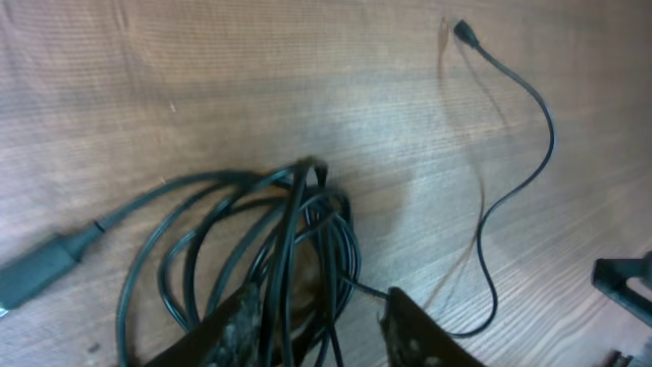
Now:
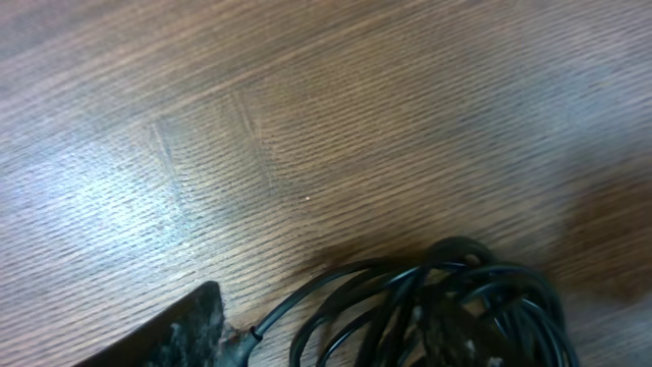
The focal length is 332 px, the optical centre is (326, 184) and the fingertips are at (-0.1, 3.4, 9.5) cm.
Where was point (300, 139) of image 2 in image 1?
[173, 51]
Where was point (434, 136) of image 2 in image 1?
[286, 85]
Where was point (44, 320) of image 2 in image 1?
out of view
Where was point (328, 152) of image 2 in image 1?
[199, 71]
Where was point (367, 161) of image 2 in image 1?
[231, 89]
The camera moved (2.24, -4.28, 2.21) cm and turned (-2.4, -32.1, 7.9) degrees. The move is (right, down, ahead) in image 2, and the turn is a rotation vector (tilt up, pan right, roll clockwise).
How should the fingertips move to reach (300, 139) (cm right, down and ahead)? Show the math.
Same point in image 1: (173, 51)
Lens distortion: small
Corrected for the turn = (173, 51) rotated by (2.4, 32.1, -7.9) degrees = (351, 57)
Shift in y = 57 - 139 = -82 px
Pixels from centre = 57 - 184 = -127 px
Depth = (focal length * move down - pixels from centre * move ahead) / shift = (332 * (-4.28) - (-127) * 2.21) / (-82) = (-1420.96 - (-280.67)) / (-82) = -1140.29 / (-82) = 13.9 cm
Right of the camera = (x - centre x) * depth / focal length = (300 - 326) * 13.9 / 332 = -1.1 cm
Down from the camera = (y - centre y) * depth / focal length = (139 - 184) * 13.9 / 332 = -1.9 cm
Offset = (right, down, depth) - fingertips = (-1.1, -1.9, 13.9) - (-0.1, 3.4, 9.5) = (-1.0, -5.3, 4.4) cm
Between the fingers? no
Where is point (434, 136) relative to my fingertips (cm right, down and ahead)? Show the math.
Same point in image 1: (286, 85)
Lens distortion: small
Corrected for the turn = (286, 85) rotated by (2.4, 32.1, -7.9) degrees = (466, 53)
Shift in y = 53 - 136 = -83 px
Pixels from centre = 53 - 184 = -131 px
Depth = (focal length * move down - pixels from centre * move ahead) / shift = (332 * (-4.28) - (-131) * 2.21) / (-83) = (-1420.96 - (-289.51)) / (-83) = -1131.45 / (-83) = 13.6 cm
Right of the camera = (x - centre x) * depth / focal length = (434 - 326) * 13.6 / 332 = 4.4 cm
Down from the camera = (y - centre y) * depth / focal length = (136 - 184) * 13.6 / 332 = -2.0 cm
Offset = (right, down, depth) - fingertips = (4.4, -2.0, 13.6) - (-0.1, 3.4, 9.5) = (4.5, -5.4, 4.1) cm
Between the fingers? no
